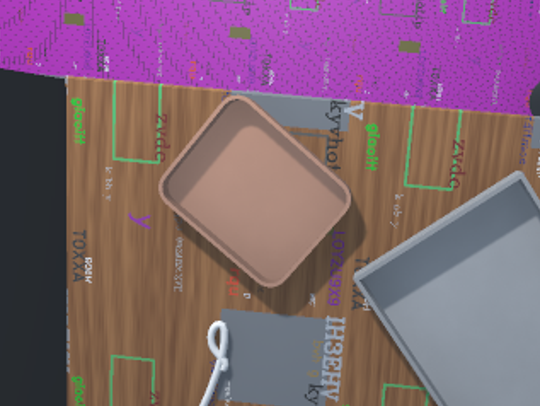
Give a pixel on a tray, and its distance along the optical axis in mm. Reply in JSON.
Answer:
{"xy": [254, 191], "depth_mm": 462}

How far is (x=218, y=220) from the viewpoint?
1.543 feet

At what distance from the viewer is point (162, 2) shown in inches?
47.29

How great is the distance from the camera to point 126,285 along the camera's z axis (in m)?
0.49

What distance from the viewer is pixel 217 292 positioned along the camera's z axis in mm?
481

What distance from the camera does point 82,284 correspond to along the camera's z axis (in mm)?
501

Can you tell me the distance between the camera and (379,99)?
114.0 centimetres

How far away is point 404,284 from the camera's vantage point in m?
0.45

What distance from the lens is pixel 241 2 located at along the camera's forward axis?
46.14 inches
